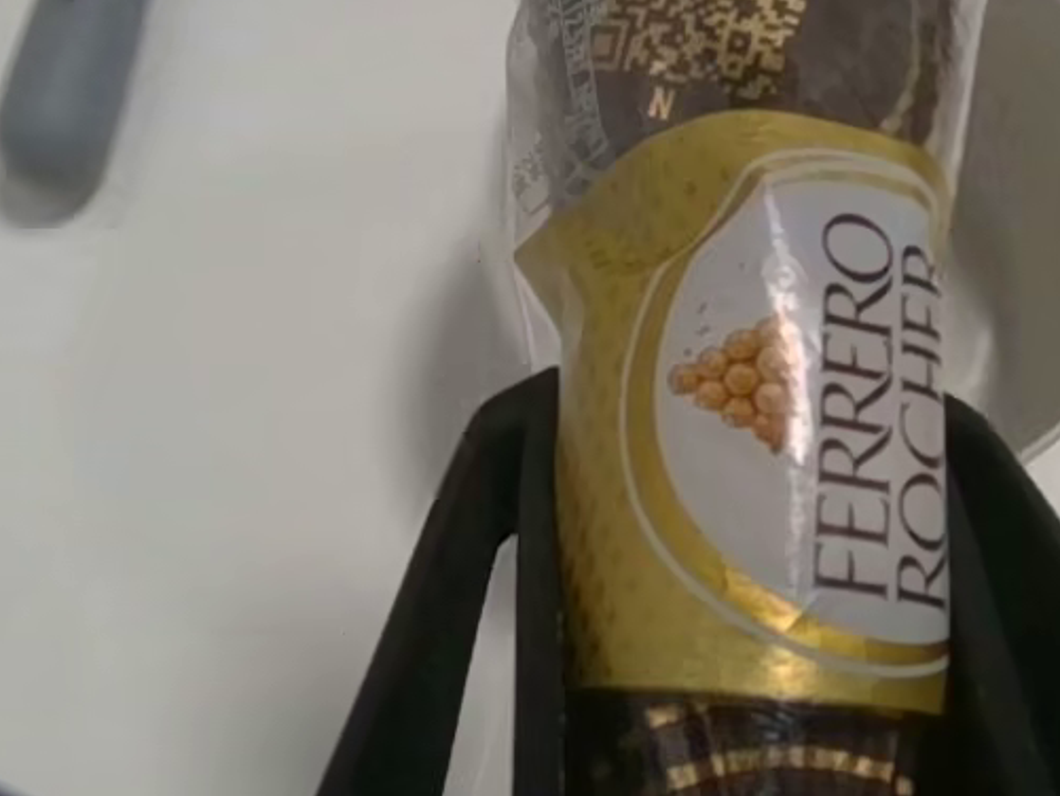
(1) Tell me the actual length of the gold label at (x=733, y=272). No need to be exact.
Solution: about 4 centimetres
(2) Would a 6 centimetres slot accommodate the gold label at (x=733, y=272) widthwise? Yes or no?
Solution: yes
